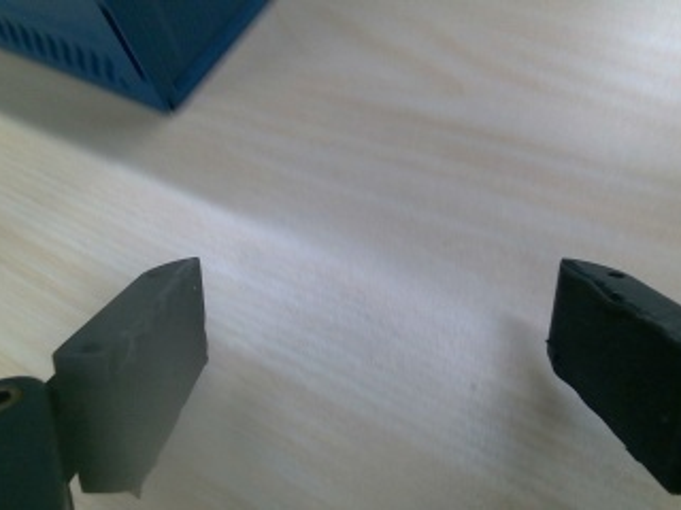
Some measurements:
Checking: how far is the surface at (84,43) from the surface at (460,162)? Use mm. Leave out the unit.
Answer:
122
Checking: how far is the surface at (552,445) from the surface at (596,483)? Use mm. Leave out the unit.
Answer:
11
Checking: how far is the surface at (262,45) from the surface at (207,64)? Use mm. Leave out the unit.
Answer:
20
